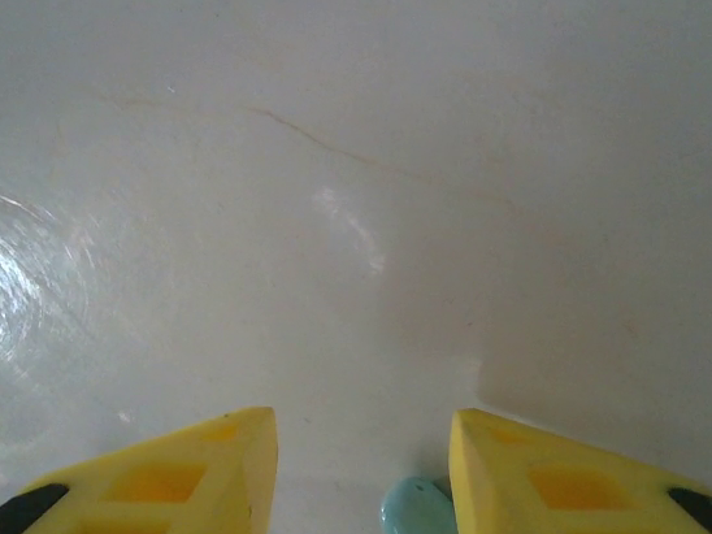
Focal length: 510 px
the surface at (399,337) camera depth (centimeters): 10.5
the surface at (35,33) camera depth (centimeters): 12.3
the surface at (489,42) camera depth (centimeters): 7.9
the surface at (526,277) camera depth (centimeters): 8.9
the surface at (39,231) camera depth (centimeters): 15.0
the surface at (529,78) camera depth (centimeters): 7.8
